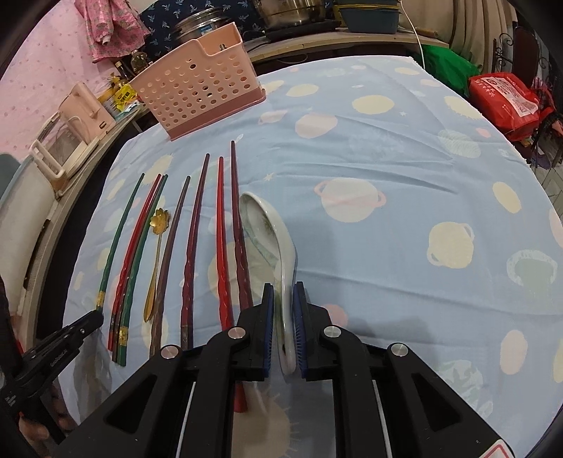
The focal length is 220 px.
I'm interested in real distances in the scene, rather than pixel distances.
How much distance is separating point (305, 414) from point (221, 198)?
0.180 metres

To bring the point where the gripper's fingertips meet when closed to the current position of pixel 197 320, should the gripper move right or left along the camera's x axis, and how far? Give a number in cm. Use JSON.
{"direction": "left", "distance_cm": 6.2}

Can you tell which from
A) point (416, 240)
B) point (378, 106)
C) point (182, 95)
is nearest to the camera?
point (416, 240)

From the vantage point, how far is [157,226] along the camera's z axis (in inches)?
7.92

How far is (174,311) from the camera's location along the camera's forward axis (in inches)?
5.83

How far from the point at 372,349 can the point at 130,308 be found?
0.203m

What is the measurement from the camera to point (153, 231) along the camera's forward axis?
0.203m

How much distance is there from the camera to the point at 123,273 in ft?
0.608

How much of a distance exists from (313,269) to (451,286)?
8.9cm

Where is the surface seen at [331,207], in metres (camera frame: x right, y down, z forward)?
(0.035, -0.021, 0.153)

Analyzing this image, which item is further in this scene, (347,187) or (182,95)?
(182,95)

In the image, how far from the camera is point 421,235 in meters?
0.121

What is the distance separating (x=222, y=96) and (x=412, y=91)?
0.278 meters

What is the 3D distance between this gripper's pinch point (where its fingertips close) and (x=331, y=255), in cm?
3.9

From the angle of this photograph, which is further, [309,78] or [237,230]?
[309,78]

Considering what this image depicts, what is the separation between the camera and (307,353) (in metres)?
0.068

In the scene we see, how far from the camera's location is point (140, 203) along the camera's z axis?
0.820 ft

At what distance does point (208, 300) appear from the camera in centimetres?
14.4

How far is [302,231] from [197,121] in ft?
0.934

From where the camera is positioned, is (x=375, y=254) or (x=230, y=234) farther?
(x=230, y=234)

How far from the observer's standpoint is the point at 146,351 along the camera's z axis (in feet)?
0.446

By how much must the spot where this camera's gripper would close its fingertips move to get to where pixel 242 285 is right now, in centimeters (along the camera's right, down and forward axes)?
(-2.8, -0.4, 1.1)

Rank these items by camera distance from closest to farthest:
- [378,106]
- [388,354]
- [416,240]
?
[388,354], [416,240], [378,106]

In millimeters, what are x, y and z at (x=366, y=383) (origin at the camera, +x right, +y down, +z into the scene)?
(24, 43, 50)

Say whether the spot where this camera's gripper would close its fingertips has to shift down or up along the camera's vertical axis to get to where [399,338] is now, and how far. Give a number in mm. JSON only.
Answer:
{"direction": "down", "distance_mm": 18}

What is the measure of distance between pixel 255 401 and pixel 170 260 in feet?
0.444

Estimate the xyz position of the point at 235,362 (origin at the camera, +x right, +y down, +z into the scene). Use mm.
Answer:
(-16, 43, 65)
